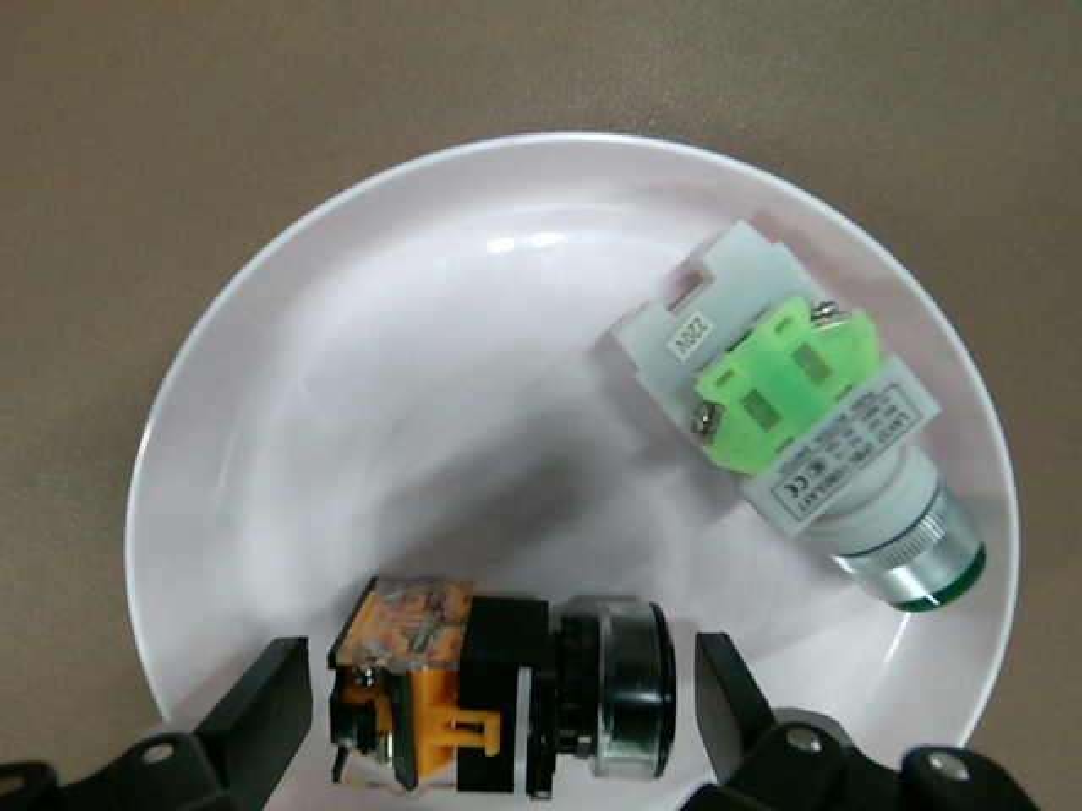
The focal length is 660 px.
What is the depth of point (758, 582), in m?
0.15
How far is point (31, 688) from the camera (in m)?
0.16
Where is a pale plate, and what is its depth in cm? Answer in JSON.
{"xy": [403, 396], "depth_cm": 14.4}
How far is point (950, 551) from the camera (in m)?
0.12
